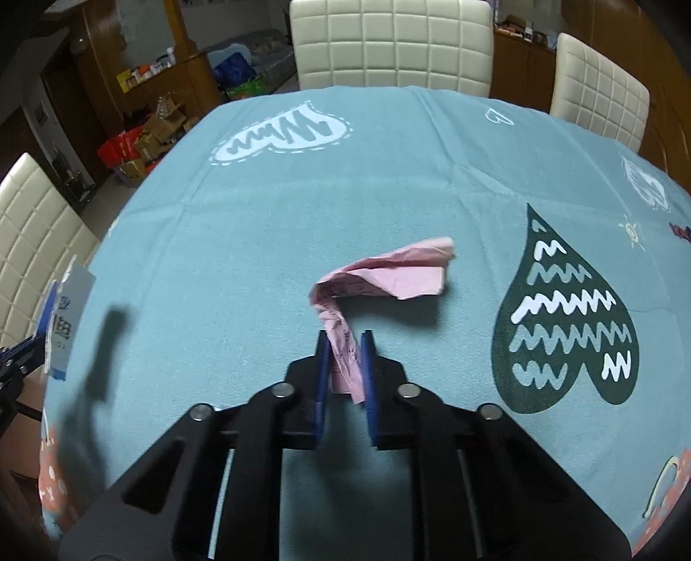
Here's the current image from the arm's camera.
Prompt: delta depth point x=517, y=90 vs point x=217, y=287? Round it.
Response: 9in

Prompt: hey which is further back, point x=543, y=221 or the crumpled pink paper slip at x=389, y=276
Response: Point x=543, y=221

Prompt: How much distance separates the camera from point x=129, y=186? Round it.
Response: 71in

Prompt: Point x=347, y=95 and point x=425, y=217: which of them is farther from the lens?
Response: Point x=347, y=95

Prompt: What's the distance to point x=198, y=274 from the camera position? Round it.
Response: 7in

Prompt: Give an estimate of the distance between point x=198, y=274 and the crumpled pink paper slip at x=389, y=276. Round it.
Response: 5in

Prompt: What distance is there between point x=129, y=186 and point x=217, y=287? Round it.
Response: 106in

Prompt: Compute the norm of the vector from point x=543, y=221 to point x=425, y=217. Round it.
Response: 4in

